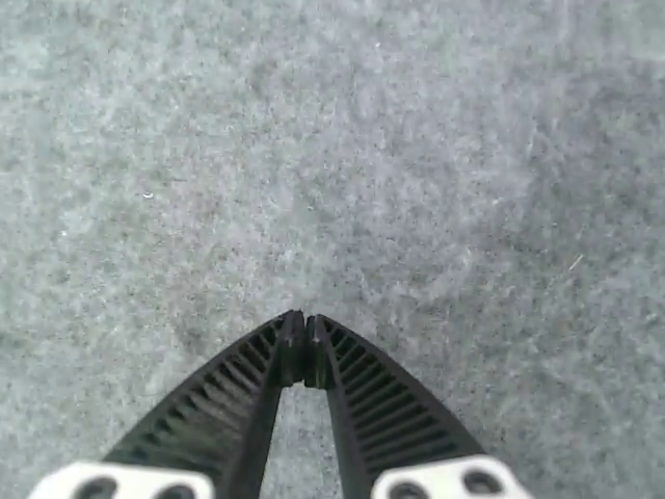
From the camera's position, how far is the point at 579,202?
0.159m

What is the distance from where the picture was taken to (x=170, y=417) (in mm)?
91

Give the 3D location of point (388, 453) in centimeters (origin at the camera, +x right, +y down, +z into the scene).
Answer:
(1.1, 3.7, 8.5)

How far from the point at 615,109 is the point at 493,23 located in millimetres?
51

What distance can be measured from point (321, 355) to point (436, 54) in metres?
0.114

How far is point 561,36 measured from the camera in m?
0.163

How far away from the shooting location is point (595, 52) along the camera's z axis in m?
0.161

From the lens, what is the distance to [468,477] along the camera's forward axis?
0.075m

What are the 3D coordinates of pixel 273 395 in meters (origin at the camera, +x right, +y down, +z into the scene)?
(-0.012, 0.035, 0.110)

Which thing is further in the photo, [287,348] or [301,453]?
[301,453]

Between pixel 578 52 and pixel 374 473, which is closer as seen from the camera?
pixel 374 473

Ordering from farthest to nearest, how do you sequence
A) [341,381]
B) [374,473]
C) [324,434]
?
[324,434] > [341,381] > [374,473]

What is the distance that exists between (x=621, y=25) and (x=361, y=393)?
0.503 ft

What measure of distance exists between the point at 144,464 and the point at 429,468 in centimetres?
4.7

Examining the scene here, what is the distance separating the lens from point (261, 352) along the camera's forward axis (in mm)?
117

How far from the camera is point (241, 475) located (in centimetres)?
8.4

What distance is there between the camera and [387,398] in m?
0.100

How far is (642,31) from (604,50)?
14 mm

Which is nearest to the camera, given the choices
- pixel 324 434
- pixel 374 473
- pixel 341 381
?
pixel 374 473

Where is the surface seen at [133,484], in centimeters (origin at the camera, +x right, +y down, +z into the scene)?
(-2.9, 3.6, 7.1)

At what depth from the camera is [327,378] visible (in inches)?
4.53

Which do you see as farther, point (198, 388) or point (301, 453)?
point (301, 453)

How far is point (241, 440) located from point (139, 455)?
1.7 cm
